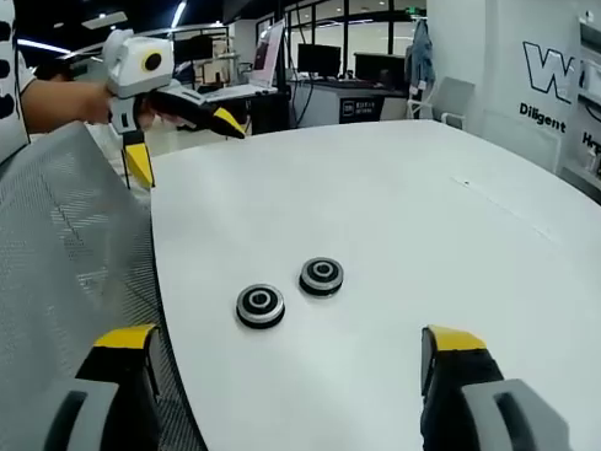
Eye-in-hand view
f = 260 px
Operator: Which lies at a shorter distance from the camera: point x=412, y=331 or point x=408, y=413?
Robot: Point x=408, y=413
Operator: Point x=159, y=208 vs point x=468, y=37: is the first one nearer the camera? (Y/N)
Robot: Y
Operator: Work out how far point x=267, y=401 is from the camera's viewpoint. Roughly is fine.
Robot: 162 mm
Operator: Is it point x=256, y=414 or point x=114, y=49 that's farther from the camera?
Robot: Point x=114, y=49
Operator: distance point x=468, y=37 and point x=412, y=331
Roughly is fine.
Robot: 2502 mm
